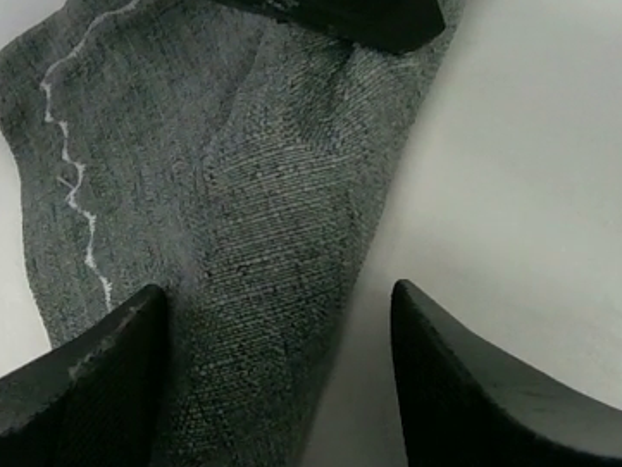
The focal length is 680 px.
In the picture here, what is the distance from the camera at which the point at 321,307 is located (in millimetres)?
143

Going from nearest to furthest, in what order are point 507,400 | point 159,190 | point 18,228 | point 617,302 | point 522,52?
point 507,400 < point 617,302 < point 522,52 < point 159,190 < point 18,228

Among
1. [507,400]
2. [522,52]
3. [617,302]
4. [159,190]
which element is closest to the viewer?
[507,400]

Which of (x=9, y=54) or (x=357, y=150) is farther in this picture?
(x=9, y=54)

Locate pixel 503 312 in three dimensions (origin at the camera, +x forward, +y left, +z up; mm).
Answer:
(146, -41, -17)

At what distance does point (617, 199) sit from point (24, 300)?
0.16m

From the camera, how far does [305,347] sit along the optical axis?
0.465 ft

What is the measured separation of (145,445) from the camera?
129mm

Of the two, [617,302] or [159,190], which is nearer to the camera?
[617,302]

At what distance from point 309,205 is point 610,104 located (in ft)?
0.23

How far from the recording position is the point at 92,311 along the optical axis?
0.18 metres

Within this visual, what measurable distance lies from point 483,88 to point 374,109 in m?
0.03

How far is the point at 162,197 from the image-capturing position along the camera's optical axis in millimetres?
181

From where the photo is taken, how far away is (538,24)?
160 mm

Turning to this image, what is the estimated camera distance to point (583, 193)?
147mm

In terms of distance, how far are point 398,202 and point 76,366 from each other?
0.289 feet

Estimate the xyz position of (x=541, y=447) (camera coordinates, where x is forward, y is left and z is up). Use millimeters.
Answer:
(68, -23, -21)

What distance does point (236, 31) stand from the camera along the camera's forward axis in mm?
186

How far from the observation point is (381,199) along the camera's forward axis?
0.502 feet

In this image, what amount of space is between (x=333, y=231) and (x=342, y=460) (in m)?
0.05

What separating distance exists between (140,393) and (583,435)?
0.08 m

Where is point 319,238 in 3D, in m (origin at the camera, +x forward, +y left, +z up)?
(0.141, -0.002, -0.001)
